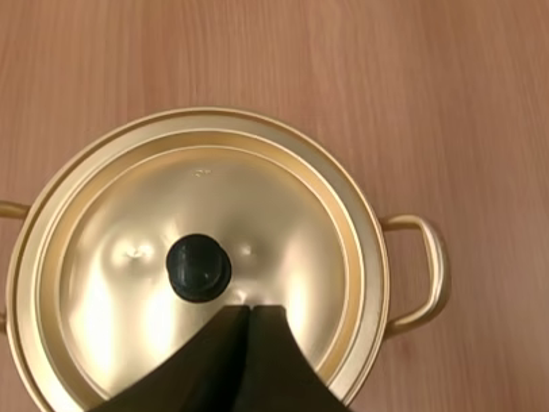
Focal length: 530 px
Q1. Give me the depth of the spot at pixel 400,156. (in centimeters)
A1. About 34.5 cm

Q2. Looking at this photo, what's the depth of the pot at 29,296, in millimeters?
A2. About 241 mm

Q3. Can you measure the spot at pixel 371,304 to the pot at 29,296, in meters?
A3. About 0.154 m

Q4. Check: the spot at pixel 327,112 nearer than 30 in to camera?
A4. Yep

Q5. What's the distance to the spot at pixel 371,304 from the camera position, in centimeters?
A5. About 24.2 cm

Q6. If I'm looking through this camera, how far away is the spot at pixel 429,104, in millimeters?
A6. About 359 mm

